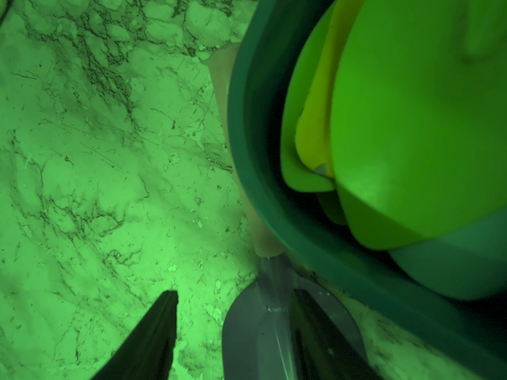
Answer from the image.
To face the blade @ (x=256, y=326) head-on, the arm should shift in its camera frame down.
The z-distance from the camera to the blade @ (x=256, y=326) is 12 cm.
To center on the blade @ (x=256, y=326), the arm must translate right.
